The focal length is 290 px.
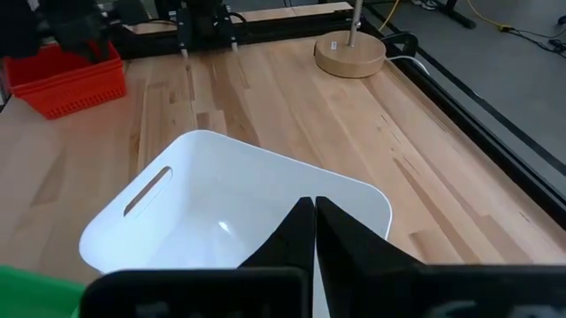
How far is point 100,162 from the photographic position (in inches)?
16.09

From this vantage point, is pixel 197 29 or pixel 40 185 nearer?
pixel 40 185

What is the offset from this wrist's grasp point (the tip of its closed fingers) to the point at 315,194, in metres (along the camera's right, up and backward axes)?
(0.013, -0.011, -0.138)

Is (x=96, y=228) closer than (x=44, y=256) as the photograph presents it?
Yes

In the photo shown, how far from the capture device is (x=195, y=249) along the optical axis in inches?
11.91

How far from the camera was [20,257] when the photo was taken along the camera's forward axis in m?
0.314

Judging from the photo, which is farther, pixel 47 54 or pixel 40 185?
pixel 47 54

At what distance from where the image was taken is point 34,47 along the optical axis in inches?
14.29

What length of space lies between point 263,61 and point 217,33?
124 mm

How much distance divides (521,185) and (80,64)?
75.3 cm

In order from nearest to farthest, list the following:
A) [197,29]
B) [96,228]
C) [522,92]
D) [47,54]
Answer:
[96,228] → [47,54] → [197,29] → [522,92]

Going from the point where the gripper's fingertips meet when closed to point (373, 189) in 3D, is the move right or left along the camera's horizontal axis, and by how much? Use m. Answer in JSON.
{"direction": "right", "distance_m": 0.055}

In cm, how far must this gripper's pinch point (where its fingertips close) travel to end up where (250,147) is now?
15.3

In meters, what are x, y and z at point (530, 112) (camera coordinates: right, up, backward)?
(1.722, 0.339, -2.021)

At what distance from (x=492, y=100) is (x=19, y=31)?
2.568 metres

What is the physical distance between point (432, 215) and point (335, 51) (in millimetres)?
365

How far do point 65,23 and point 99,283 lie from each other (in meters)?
0.452

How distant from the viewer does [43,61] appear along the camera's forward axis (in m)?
0.505

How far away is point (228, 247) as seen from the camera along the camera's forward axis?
0.302 m

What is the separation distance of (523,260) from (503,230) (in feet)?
0.118

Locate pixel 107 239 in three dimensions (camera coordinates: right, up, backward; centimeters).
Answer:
(-13.2, -5.8, -20.8)

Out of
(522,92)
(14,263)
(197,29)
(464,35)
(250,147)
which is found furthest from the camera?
(464,35)

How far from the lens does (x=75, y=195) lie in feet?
1.210

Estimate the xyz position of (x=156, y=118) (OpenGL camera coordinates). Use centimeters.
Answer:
(-21.7, 6.8, -47.2)

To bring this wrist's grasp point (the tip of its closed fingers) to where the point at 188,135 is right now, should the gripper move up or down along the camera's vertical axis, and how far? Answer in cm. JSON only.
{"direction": "up", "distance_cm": 4.1}

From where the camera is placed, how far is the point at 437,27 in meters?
2.908

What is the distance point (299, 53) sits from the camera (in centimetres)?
62.0
